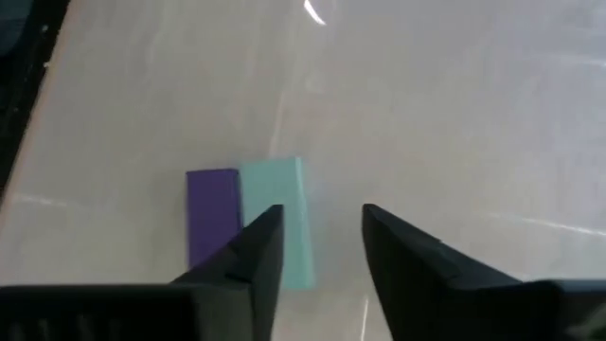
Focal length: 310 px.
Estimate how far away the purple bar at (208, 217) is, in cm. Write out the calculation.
Real size ≈ 2.5 cm
Edges: (186, 218), (240, 217)
Apparent size = √((240 - 186)² + (218 - 217)²) = 54 px
Distance = focal length × real size / apparent size = 310 × 2.5 / 54 = 14.4 cm
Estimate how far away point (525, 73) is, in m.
0.176
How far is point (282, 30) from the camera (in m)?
0.178
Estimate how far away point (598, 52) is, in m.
0.180
